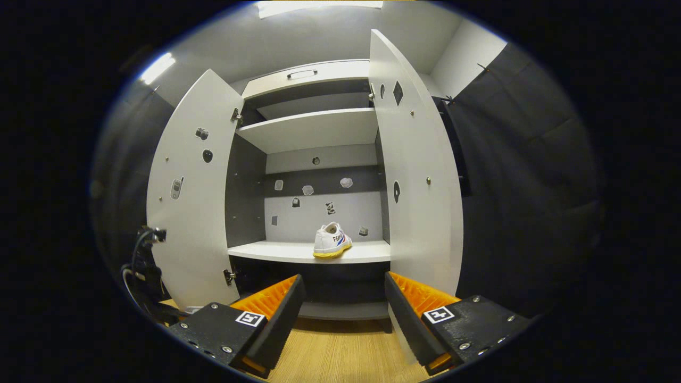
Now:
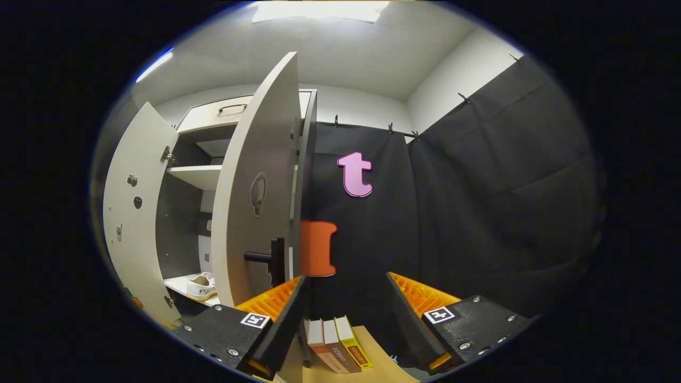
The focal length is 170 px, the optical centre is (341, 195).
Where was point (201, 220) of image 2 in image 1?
[268, 182]
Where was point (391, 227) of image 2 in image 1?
hidden
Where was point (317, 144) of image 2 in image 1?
hidden
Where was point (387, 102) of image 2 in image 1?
hidden
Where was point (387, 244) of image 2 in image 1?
hidden
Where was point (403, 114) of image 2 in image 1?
[431, 84]
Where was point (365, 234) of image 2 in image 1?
hidden
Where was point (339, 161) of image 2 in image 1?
hidden
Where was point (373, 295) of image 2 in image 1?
hidden
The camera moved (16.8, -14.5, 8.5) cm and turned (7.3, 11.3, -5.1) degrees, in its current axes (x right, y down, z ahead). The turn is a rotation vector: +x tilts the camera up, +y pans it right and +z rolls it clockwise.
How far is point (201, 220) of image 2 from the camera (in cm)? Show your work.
Match in image 1: (268, 182)
Lens distortion: too large to triangulate
Depth ~ 57.7 cm
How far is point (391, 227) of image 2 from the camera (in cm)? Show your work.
Match in image 1: hidden, so can't triangulate
Depth ~ 80.3 cm
